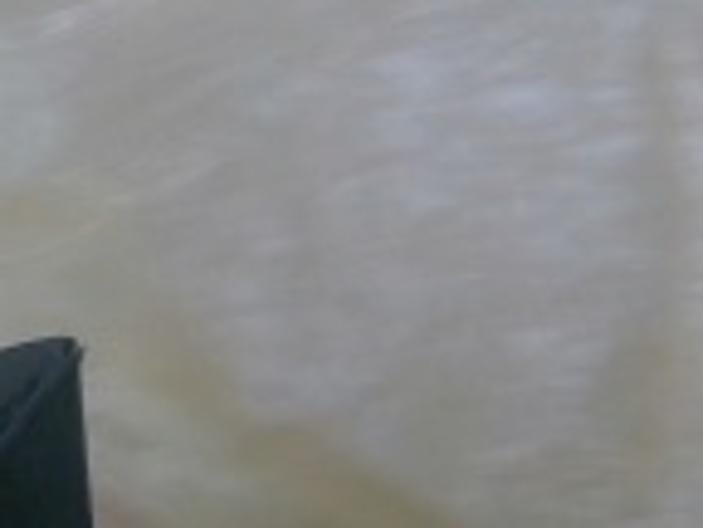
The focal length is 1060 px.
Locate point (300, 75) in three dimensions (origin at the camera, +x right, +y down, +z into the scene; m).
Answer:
(-0.010, -0.037, 0.215)

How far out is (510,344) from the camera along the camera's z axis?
181 mm

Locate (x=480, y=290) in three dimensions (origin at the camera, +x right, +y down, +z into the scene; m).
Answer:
(0.023, 0.005, 0.187)

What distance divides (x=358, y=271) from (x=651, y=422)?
5.6cm

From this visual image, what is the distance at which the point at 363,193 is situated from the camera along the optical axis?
0.650 ft

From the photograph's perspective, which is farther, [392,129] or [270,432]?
[392,129]

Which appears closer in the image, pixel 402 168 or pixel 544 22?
pixel 402 168

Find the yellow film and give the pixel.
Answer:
(510, 119)

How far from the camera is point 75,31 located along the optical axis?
216 mm

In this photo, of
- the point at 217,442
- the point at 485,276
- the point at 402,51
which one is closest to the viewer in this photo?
the point at 217,442

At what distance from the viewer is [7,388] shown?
86 mm

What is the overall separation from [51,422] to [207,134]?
12.1 cm

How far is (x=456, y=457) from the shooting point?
16.7cm

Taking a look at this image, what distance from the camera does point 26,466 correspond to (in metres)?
0.08

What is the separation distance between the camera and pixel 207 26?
0.22 meters

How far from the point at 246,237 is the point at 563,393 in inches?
2.43

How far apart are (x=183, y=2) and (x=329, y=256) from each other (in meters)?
0.07

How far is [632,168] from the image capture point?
0.683 feet
